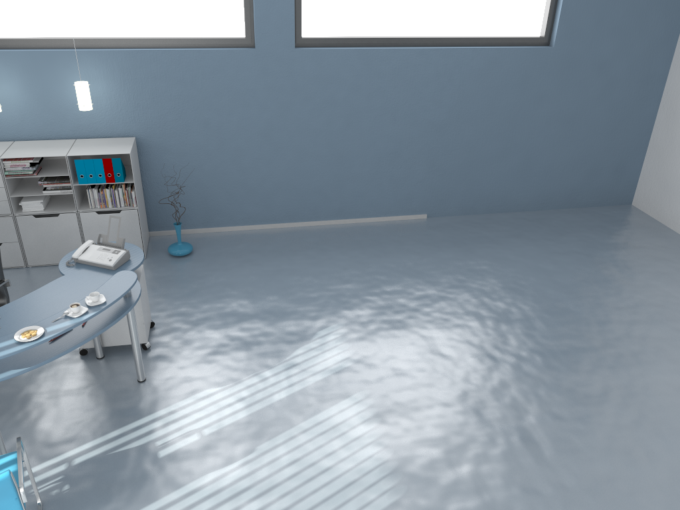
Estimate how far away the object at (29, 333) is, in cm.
344.4
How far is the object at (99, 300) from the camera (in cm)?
377.9
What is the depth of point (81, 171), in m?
5.65
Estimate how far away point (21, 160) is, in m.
5.54
